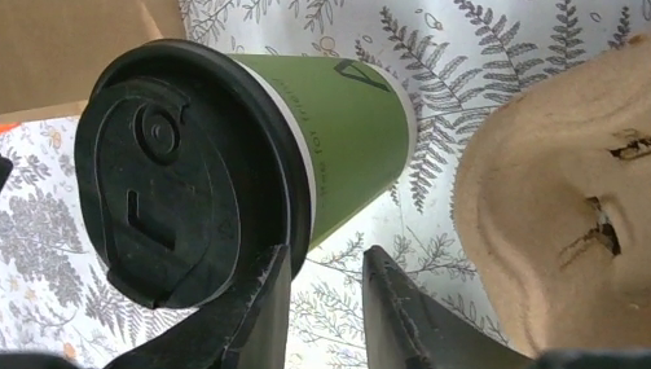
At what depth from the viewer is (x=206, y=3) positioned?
0.303m

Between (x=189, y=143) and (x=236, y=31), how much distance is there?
0.519ft

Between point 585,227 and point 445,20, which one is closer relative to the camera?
point 585,227

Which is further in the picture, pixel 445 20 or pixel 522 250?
pixel 445 20

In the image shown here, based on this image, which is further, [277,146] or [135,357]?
[277,146]

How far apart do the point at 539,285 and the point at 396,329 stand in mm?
98

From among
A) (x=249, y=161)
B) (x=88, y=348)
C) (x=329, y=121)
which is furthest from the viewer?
(x=88, y=348)

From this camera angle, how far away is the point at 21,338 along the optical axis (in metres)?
0.561

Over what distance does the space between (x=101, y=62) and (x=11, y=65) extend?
4.6cm

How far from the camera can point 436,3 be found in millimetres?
231

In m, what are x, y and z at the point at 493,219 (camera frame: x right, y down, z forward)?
(0.052, 0.011, 0.173)

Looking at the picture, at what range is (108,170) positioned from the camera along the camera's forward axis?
17.9 centimetres

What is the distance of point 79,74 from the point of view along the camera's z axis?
0.927 ft

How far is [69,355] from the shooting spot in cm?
50.9

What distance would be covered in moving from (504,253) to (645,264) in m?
0.055

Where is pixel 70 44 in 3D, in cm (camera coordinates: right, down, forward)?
(-12.6, -6.9, 27.7)

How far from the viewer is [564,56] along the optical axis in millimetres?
208

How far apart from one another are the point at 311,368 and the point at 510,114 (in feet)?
0.728

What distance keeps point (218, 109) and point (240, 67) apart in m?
0.015

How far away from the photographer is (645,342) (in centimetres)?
17.1

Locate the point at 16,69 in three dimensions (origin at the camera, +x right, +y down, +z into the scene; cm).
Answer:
(-14.2, -5.3, 25.6)

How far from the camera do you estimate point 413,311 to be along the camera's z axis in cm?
9.6

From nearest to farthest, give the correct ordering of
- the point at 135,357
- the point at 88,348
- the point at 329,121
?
the point at 135,357 → the point at 329,121 → the point at 88,348
